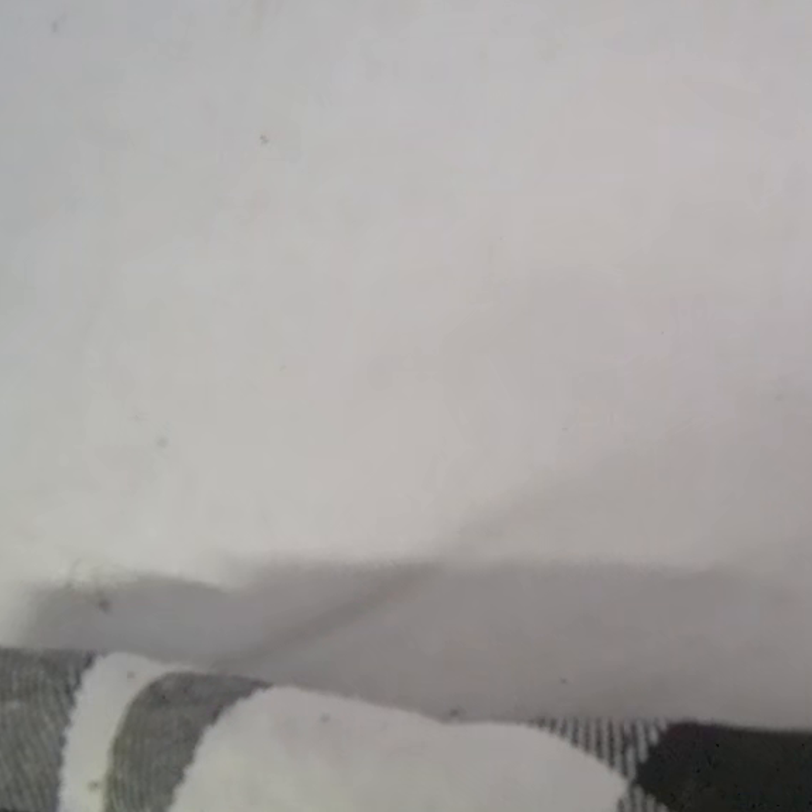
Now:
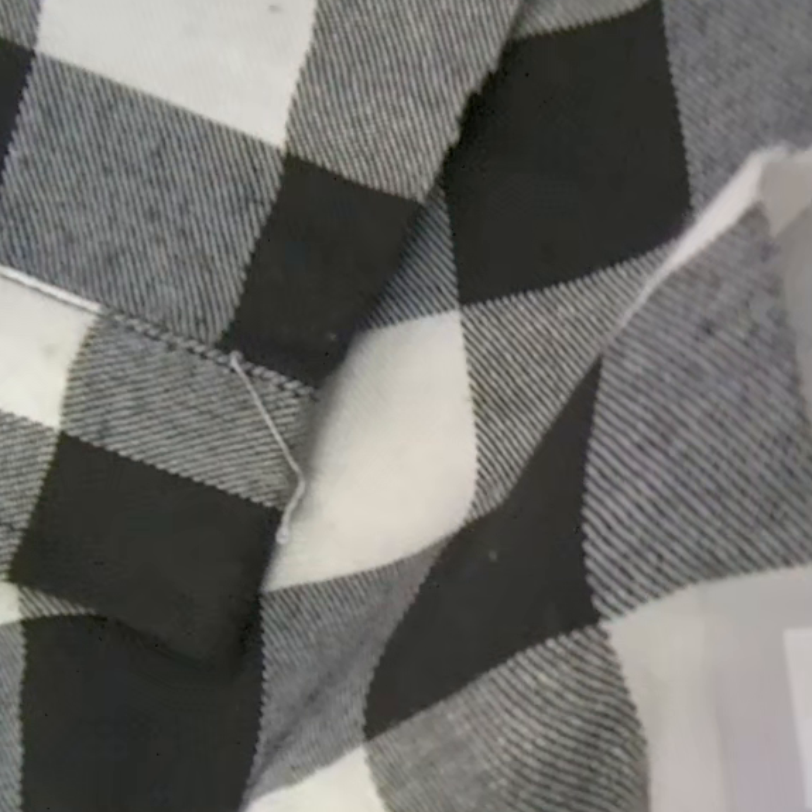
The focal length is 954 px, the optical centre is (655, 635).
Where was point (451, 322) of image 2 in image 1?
out of view
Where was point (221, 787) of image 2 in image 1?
out of view
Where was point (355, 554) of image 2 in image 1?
out of view
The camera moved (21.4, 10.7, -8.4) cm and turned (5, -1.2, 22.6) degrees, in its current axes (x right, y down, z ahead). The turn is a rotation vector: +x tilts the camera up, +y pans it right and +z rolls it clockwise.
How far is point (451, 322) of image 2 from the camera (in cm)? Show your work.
Same point in image 1: out of view, so can't triangulate
Estimated depth ≈ 14.0 cm
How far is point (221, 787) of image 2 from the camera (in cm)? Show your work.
Same point in image 1: out of view, so can't triangulate
Estimated depth ≈ 13.7 cm
